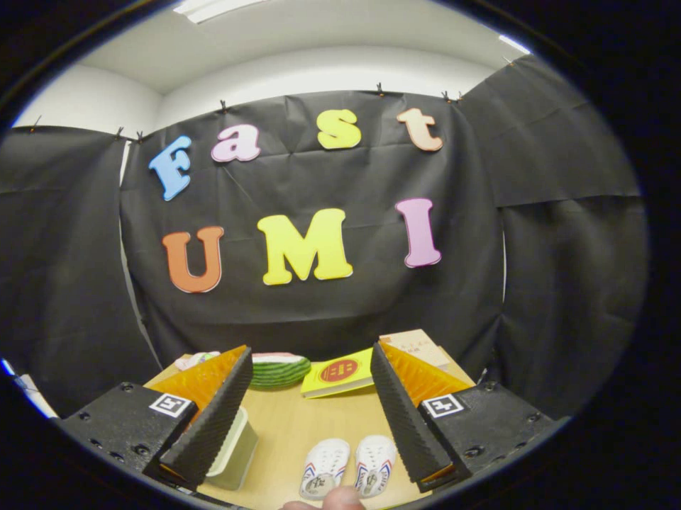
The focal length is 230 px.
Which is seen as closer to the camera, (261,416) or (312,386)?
(261,416)

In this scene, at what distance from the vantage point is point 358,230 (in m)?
0.86

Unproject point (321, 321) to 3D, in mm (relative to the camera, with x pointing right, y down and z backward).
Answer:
(-69, 296, -854)

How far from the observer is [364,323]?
2.855 feet

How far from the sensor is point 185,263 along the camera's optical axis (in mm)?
804

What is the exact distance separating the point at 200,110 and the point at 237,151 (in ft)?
1.58

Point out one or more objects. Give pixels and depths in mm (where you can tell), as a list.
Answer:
- yellow booklet [337,374]: 625 mm
- storage box [233,449]
- tan box [417,346]: 701 mm
- wooden table [293,431]

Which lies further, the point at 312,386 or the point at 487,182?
the point at 487,182

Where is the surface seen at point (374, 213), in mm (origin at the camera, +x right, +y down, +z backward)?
(134, -181, -856)

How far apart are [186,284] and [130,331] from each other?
0.48 meters

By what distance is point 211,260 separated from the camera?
0.81m

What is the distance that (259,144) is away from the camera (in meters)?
0.81

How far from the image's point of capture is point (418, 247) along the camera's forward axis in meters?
0.88

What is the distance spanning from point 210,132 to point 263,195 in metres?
0.50

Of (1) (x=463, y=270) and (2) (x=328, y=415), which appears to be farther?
(1) (x=463, y=270)

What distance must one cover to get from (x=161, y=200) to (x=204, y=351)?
0.84 metres

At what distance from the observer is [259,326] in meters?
0.84

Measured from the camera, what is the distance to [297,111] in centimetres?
80.5
